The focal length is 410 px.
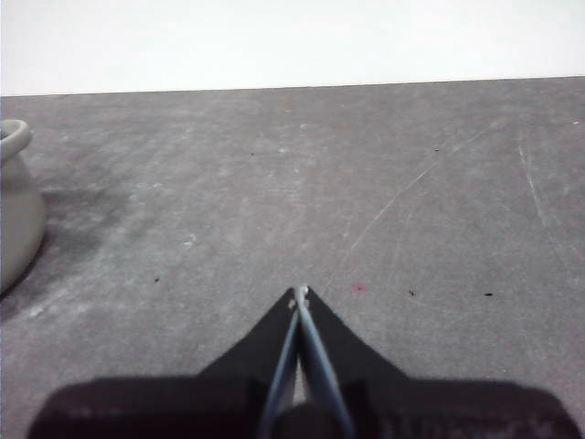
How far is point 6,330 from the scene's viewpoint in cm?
28.8

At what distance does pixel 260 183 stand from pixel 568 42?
0.576 m

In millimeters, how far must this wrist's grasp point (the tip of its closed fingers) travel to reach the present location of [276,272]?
190

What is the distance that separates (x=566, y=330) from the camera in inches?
10.17

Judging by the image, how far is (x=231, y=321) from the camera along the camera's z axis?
0.283 metres

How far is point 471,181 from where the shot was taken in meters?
0.419

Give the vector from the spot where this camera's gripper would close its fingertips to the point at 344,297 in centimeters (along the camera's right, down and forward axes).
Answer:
(3.2, 3.1, 16.1)

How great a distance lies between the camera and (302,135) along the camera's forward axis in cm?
54.9

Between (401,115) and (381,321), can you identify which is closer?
(381,321)

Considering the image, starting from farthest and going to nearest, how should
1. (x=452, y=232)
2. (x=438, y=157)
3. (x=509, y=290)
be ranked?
(x=438, y=157), (x=452, y=232), (x=509, y=290)

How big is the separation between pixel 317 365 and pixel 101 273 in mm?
292

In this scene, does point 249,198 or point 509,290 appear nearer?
point 509,290

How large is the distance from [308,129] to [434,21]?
0.300 m

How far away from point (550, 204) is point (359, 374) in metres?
0.368

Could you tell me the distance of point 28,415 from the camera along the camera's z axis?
0.763ft

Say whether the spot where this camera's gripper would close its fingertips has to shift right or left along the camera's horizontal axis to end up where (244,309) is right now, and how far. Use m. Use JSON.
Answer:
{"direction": "left", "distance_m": 0.039}

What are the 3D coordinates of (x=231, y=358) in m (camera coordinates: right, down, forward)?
(-0.014, 0.029, 0.085)

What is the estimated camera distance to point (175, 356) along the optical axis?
0.262 meters

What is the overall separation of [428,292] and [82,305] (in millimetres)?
252

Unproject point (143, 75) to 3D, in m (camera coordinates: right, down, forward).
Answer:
(-0.287, -0.263, 0.763)

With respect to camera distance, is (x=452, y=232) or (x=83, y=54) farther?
(x=83, y=54)

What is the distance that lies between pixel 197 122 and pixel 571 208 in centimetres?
48.7

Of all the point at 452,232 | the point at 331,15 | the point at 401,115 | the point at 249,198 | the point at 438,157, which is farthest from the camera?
the point at 331,15

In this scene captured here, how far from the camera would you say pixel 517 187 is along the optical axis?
40.4 centimetres

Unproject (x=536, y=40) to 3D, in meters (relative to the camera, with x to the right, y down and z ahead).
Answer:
(0.381, -0.286, 0.666)

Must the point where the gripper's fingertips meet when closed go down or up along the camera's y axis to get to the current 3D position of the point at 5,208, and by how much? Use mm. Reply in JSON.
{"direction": "up", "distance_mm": 33}

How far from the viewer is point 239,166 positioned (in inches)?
19.03
